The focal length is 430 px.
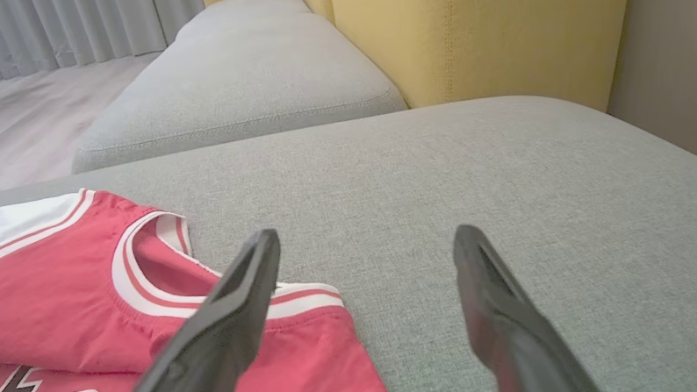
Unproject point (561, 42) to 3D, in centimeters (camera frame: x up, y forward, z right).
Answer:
(22.9, 63.7, 31.7)

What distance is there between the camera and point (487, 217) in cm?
29.8

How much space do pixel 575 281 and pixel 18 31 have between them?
4.39 m

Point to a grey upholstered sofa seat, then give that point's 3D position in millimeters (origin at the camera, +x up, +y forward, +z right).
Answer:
(588, 224), at (-19, 282, 160)

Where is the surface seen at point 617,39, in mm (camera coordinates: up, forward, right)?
(245, 663, 420)

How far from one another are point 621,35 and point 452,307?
661 millimetres

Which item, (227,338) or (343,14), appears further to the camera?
(343,14)

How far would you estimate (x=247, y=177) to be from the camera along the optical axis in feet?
1.27

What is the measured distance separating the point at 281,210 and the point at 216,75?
0.58 m

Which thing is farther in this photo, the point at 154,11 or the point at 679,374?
the point at 154,11

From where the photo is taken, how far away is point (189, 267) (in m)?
0.25

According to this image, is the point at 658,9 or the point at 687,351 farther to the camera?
the point at 658,9

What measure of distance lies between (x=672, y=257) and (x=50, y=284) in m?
0.37

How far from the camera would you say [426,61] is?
68.5cm

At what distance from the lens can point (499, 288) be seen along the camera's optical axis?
85 millimetres

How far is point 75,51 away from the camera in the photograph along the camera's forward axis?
354.3 centimetres

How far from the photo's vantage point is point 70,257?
0.909 ft

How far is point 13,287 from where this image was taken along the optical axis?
0.25 meters
